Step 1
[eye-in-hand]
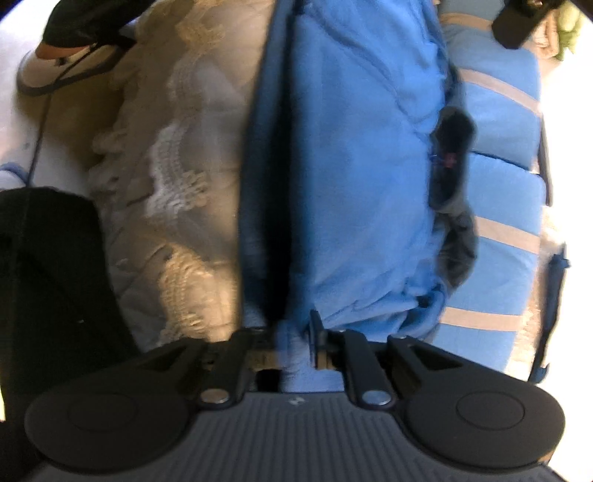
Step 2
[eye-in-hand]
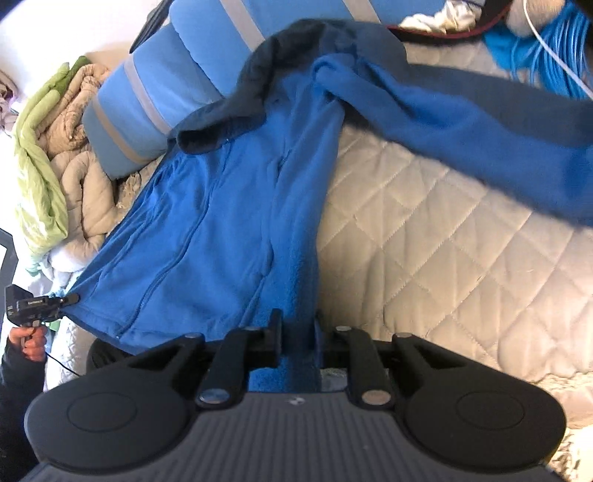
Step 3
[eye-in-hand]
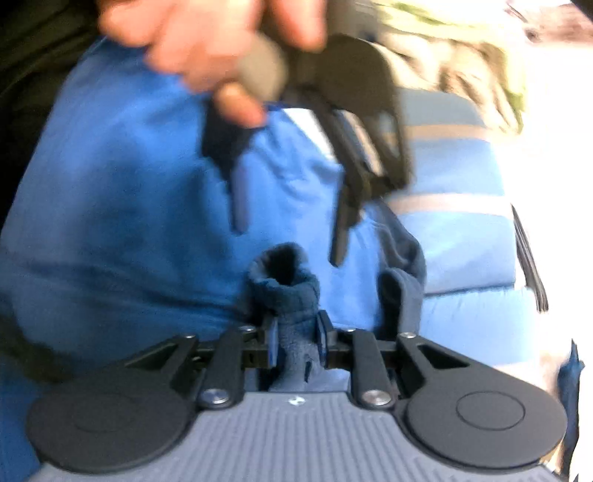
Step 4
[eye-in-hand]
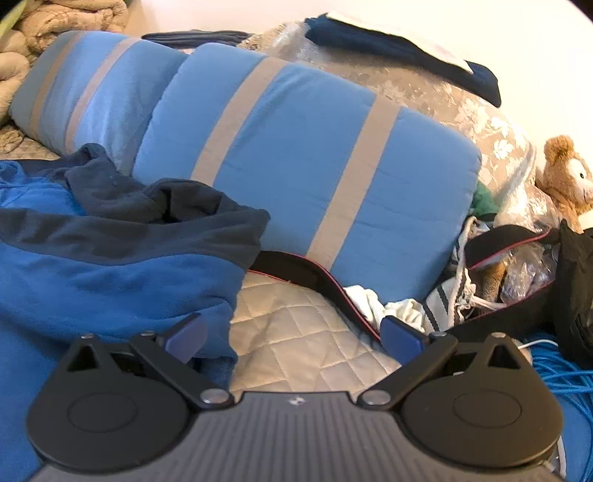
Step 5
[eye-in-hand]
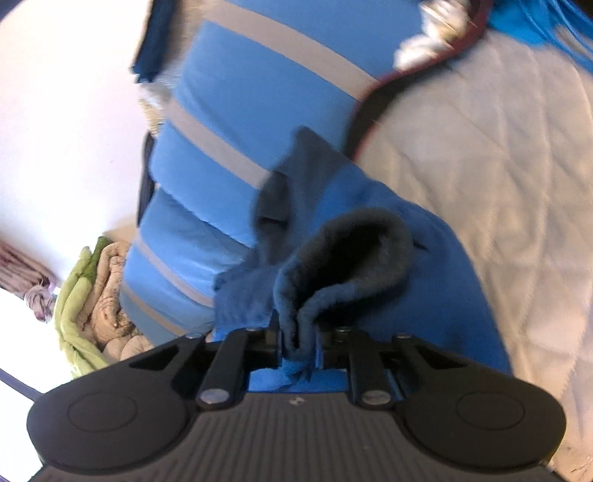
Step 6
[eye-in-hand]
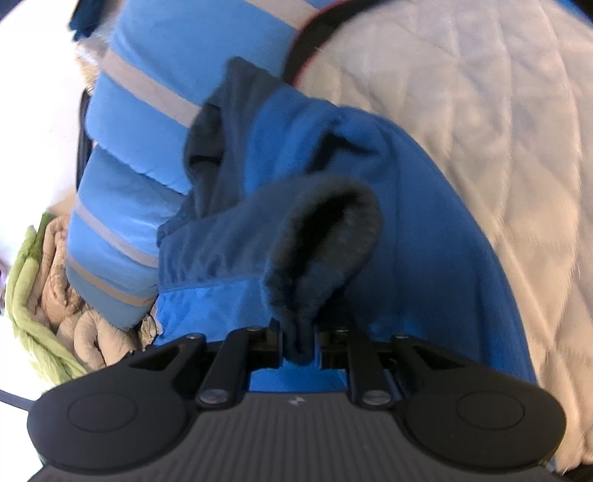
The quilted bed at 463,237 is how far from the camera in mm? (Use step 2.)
Approximately 215 mm
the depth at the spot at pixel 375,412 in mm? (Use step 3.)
Approximately 52 mm
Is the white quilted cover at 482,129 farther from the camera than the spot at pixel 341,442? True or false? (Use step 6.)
True
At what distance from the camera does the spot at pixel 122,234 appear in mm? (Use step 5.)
Approximately 1092 mm
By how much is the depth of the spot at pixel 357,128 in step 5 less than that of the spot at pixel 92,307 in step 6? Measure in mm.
391 mm
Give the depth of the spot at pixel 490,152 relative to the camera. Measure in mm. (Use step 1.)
Approximately 546 mm
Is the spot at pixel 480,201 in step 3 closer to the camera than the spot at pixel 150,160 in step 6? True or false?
False
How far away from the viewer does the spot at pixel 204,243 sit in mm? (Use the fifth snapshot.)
Approximately 588 mm
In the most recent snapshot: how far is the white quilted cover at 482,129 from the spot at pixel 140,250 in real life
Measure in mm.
Approximately 667 mm
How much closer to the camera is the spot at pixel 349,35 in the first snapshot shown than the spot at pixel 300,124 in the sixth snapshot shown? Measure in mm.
52 mm
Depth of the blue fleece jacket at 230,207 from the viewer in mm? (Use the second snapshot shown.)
Approximately 397 mm
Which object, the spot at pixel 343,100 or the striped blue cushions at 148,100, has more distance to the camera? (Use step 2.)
The striped blue cushions at 148,100
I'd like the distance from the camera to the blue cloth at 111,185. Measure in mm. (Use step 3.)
Approximately 146 mm
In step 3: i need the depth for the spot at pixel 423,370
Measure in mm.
Approximately 65 mm
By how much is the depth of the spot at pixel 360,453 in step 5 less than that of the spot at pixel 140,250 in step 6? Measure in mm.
544 mm
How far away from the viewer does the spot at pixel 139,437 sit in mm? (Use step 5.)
Approximately 38 mm
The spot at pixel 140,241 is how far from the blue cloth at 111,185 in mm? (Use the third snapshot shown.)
Approximately 42 mm
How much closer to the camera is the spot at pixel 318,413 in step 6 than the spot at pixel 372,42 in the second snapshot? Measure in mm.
249 mm
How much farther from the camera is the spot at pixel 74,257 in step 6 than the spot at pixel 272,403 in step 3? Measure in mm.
565 mm
